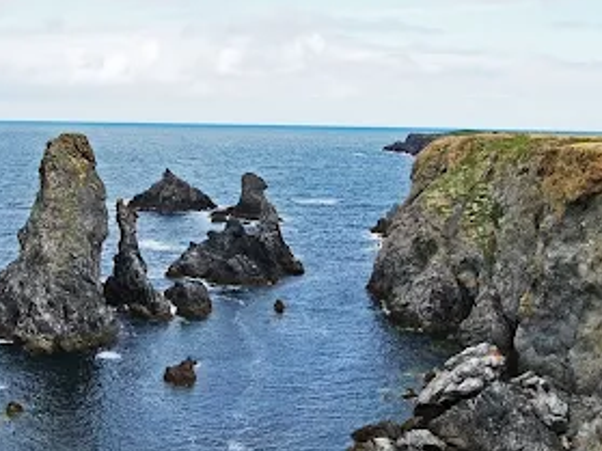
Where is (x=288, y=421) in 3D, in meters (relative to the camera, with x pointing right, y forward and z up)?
(-0.91, 63.77, -12.66)

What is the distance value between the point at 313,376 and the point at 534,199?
21.9 meters

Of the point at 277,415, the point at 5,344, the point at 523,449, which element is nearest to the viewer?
the point at 523,449

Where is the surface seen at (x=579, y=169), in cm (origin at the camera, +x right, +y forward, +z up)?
(1858, 6708, 381)

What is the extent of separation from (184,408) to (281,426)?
22.8 feet

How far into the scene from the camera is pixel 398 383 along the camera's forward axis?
7246 centimetres

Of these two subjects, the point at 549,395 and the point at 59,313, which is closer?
the point at 549,395

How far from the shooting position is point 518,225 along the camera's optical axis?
79.4 meters

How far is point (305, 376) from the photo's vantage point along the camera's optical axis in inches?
2903

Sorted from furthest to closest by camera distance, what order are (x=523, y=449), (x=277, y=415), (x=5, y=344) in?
(x=5, y=344), (x=277, y=415), (x=523, y=449)

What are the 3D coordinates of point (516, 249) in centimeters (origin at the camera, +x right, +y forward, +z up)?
(1697, 7905, -183)

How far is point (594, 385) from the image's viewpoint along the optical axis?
2335 inches

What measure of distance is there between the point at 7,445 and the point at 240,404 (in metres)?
16.3

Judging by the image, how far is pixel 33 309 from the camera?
78.0 meters

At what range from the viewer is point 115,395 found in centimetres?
6695

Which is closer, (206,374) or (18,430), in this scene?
(18,430)

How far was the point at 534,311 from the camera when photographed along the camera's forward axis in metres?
68.7

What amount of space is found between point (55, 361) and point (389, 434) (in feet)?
92.0

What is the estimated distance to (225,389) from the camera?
6986 centimetres

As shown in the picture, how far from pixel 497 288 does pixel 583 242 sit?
16.5 metres

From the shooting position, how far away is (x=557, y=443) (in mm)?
56474

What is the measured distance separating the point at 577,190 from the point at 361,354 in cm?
2284

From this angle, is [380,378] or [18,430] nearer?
[18,430]
